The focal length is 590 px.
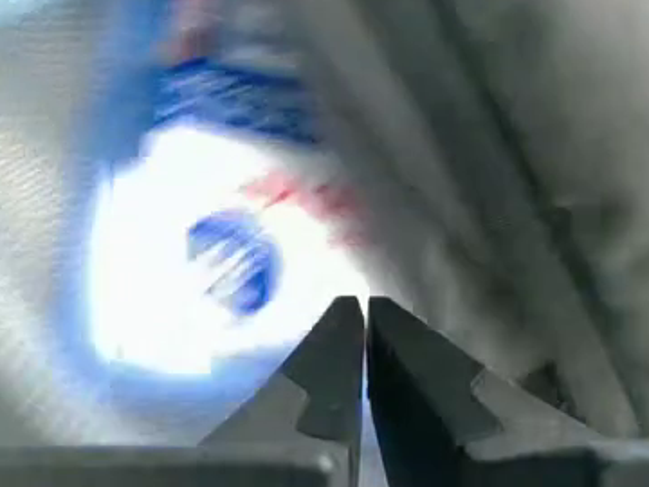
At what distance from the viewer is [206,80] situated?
0.206m

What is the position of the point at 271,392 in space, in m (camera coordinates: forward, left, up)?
(0.068, 0.006, -0.017)

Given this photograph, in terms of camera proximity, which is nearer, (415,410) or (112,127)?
(415,410)

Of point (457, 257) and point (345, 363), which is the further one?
point (457, 257)

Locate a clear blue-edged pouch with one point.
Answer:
[215, 258]

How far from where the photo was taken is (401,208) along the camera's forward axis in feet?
0.698

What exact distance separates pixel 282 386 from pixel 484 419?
2.3cm

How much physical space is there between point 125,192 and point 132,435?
7.8 centimetres

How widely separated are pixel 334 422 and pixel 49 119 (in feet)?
0.562

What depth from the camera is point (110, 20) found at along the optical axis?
205 millimetres

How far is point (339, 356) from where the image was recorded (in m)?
0.079

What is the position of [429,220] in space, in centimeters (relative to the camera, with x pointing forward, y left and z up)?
(21.1, -3.8, 0.8)

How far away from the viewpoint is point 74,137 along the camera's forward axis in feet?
0.634

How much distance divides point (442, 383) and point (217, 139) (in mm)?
153

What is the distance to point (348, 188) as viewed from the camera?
0.212 m

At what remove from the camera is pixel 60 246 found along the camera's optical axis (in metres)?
0.185

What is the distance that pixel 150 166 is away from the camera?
0.646 ft
